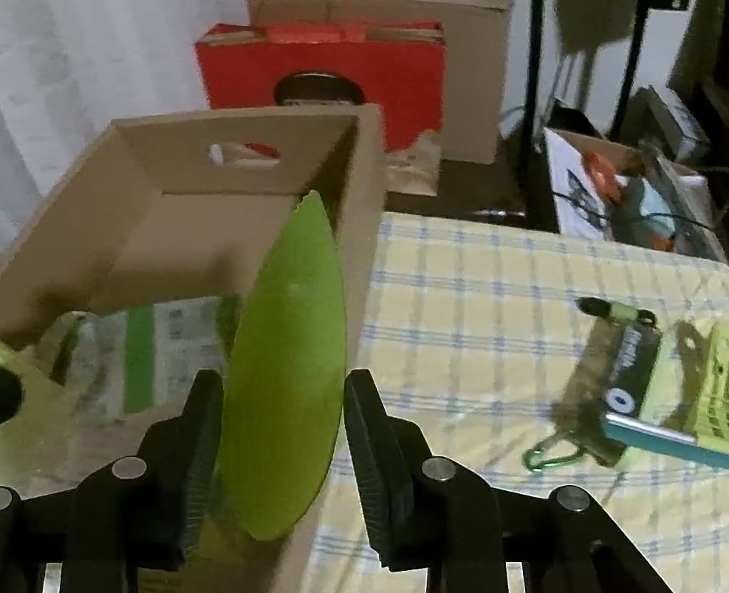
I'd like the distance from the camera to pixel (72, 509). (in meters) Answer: about 0.058 m
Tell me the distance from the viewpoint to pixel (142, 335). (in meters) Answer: about 0.267 m
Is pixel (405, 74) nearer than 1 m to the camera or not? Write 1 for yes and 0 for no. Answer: 1
